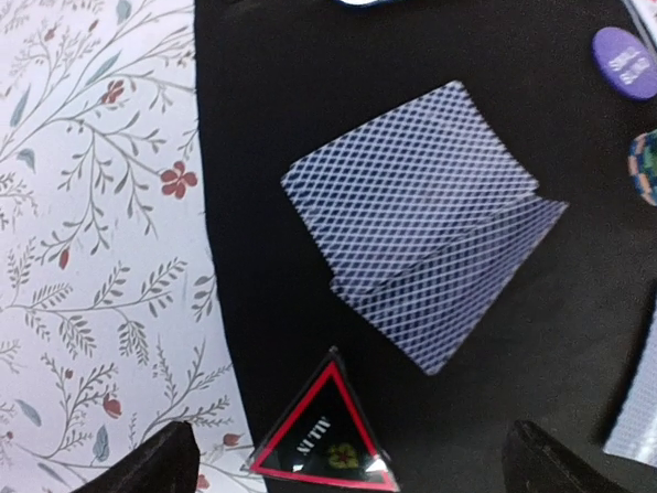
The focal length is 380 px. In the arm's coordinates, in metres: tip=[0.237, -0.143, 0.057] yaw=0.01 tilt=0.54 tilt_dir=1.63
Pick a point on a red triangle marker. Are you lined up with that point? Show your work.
Red triangle marker: at (322, 442)
Going straight down, the gripper lands at: (355, 403)
Offset right in the image ≈ -0.012 m
Offset up in the image ≈ -0.017 m
Image right, in the arm's axes = (cos(yaw), sin(yaw)) = (cos(0.01), sin(0.01)) = (1.000, 0.010)
Image up, in the arm's axes = (-sin(yaw), cos(yaw)) = (-0.010, 1.000)
Move = offset right · image right + offset up · image up = -0.012 · (1.000, 0.010) + (-0.017) · (-0.010, 1.000) = (-0.012, -0.017) m
Target = tip + move = (0.237, -0.143) + (-0.012, -0.017) = (0.225, -0.160) m
Distance to move = √((-0.012)² + (-0.017)²) = 0.021 m
Lined up (within 0.02 m)? 0.021 ≥ 0.02, so no
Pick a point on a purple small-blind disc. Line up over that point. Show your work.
Purple small-blind disc: at (625, 62)
Going straight down, the gripper lands at: (355, 403)
Offset right in the image ≈ 0.151 m
Offset up in the image ≈ 0.163 m
Image right, in the arm's axes = (cos(yaw), sin(yaw)) = (cos(0.01), sin(0.01)) = (1.000, 0.010)
Image up, in the arm's axes = (-sin(yaw), cos(yaw)) = (-0.010, 1.000)
Move = offset right · image right + offset up · image up = 0.151 · (1.000, 0.010) + 0.163 · (-0.010, 1.000) = (0.149, 0.165) m
Target = tip + move = (0.237, -0.143) + (0.149, 0.165) = (0.386, 0.022) m
Distance to move = √(0.149² + 0.165²) = 0.222 m
Lined up to begin with (within 0.02 m)? 0.222 ≥ 0.02, so no
